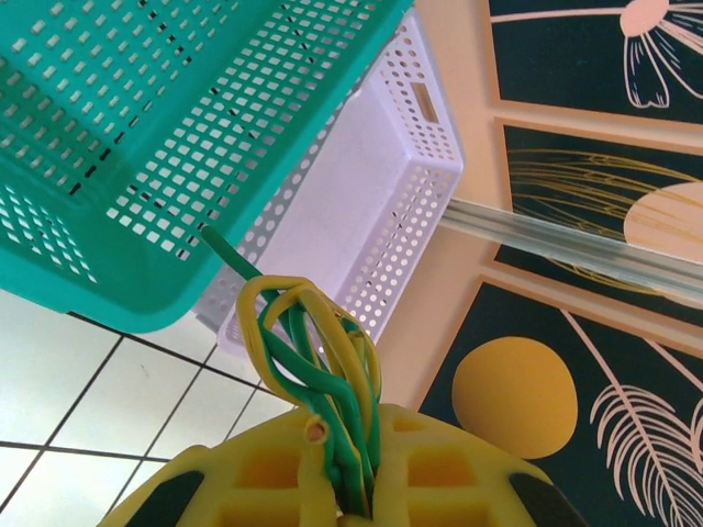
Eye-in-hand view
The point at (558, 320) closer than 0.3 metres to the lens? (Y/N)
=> N.
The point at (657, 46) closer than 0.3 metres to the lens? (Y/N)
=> N.
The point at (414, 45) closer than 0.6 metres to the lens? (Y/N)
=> Y.
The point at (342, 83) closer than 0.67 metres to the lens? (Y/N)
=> Y.
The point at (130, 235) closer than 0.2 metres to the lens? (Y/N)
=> N.
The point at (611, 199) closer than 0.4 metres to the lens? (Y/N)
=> N.
